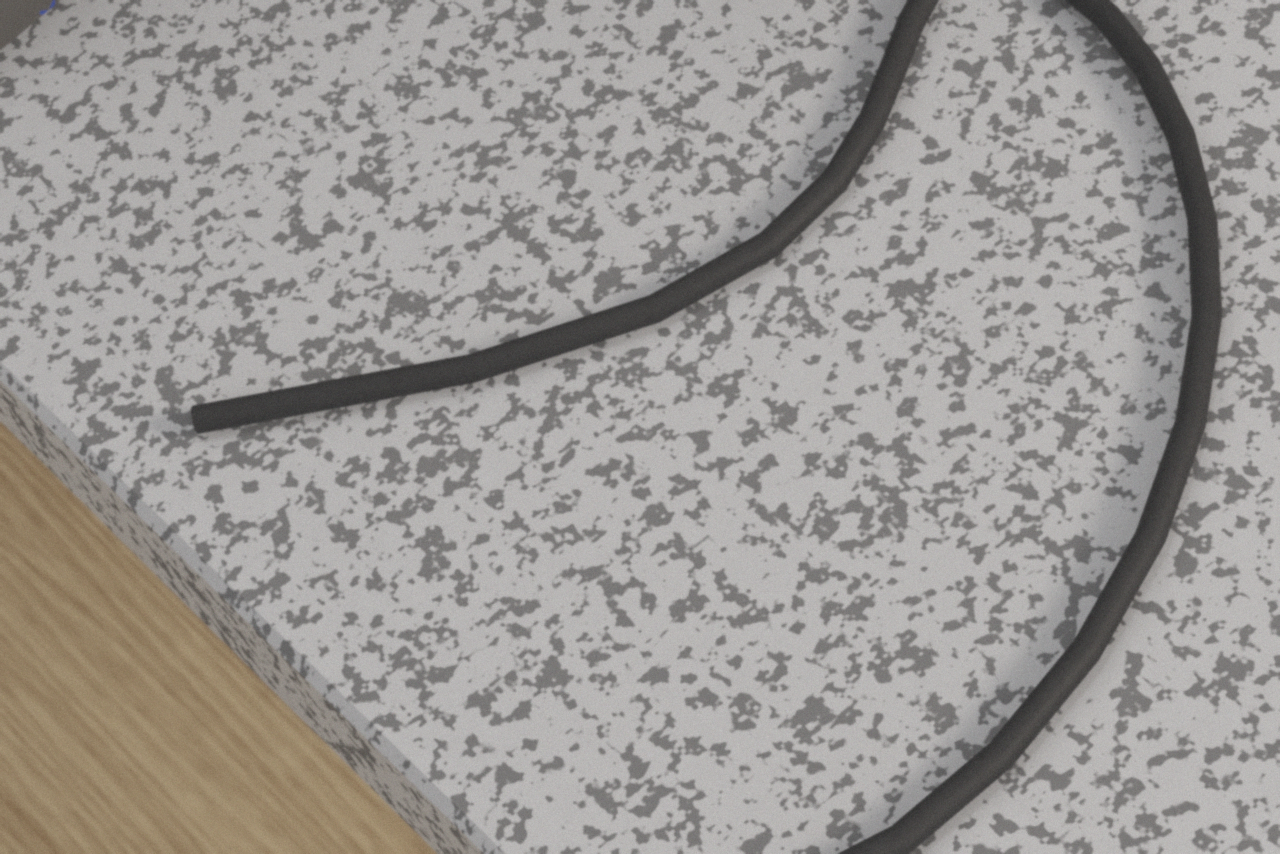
(1) Please tell me the depth of point (610,552) as seen from the camera.
Solution: 678 mm
(2) Where along the depth axis is point (1087,726), counting from the camera?
Solution: 638 mm
(3) How far away from the viewer does point (1191,437) sit?
Solution: 662 mm
